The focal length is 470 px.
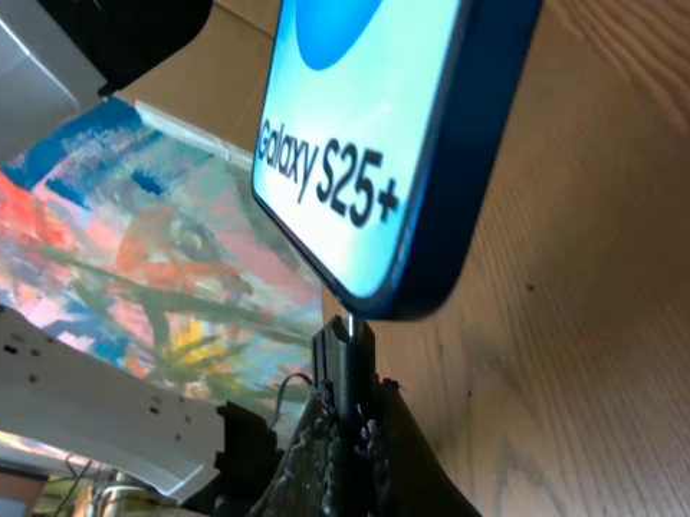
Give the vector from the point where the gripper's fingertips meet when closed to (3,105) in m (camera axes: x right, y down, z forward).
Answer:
(-0.137, -0.096, 0.090)

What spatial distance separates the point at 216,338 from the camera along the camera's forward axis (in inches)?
48.02

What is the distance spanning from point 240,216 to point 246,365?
1.812 feet

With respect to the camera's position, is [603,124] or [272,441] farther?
[272,441]

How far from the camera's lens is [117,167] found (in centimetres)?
83.4

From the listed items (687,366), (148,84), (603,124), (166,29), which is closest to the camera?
(166,29)

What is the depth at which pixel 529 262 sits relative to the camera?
1.246 ft

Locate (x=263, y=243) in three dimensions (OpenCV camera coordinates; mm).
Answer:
(-172, -32, 991)

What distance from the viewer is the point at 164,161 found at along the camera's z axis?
83.3 centimetres

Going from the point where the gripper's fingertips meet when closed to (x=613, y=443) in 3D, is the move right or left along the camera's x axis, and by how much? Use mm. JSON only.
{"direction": "right", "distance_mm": 161}

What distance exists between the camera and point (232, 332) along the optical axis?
1.204 meters

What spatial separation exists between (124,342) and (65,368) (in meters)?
0.972

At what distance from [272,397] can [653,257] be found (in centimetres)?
132.1

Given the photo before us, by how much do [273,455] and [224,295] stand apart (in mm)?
741

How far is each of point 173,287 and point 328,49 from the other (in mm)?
1080

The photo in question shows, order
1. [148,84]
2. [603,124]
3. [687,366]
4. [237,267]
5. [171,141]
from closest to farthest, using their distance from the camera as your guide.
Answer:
[687,366] → [603,124] → [148,84] → [171,141] → [237,267]

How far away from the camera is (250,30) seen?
67.3cm

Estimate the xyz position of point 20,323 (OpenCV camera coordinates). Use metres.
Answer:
(-0.226, 0.045, 0.321)

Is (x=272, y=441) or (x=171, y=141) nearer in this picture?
(x=272, y=441)

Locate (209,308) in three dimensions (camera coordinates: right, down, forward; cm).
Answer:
(-33.0, 12.0, 113.1)

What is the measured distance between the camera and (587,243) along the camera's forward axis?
1.118ft

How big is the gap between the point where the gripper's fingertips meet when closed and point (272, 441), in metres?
0.343

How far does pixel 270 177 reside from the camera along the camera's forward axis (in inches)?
3.65

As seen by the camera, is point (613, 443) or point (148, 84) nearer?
point (613, 443)

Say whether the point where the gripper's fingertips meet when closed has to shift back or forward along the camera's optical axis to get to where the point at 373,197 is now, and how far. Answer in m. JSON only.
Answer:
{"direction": "back", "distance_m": 0.044}

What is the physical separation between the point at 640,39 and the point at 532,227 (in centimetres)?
16.7

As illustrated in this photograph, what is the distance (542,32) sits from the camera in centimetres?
46.8
